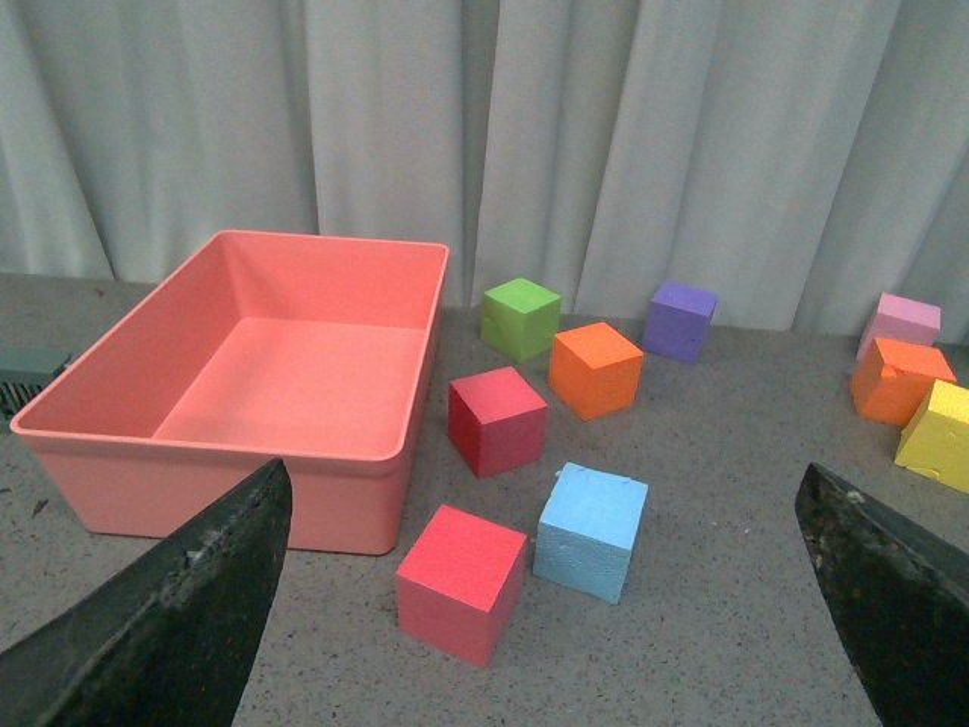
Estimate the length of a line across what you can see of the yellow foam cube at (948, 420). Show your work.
Real span ≈ 8.3 cm
Edge pixels: (930, 477), (960, 386)
Span in pixels = sqrt((960 - 930)^2 + (477 - 386)^2) = 96 px
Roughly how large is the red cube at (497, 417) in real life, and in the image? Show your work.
Real span ≈ 8.1 cm
Edge pixels: (486, 373), (510, 469)
Span in pixels = sqrt((510 - 486)^2 + (469 - 373)^2) = 99 px
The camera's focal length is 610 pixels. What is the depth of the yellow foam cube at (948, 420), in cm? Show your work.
Depth = focal length * real span / span in pixels = 610 * 8.3 / 96 = 52.7 cm
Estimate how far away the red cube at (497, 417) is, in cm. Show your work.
Depth = focal length * real span / span in pixels = 610 * 8.1 / 99 = 49.9 cm
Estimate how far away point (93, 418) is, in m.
0.427
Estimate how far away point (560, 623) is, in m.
0.387
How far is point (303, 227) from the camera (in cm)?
72.1
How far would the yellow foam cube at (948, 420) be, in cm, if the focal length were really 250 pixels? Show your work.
Depth = focal length * real span / span in pixels = 250 * 8.3 / 96 = 21.6 cm
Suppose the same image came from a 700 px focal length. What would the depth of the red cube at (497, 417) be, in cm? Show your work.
Depth = focal length * real span / span in pixels = 700 * 8.1 / 99 = 57.3 cm
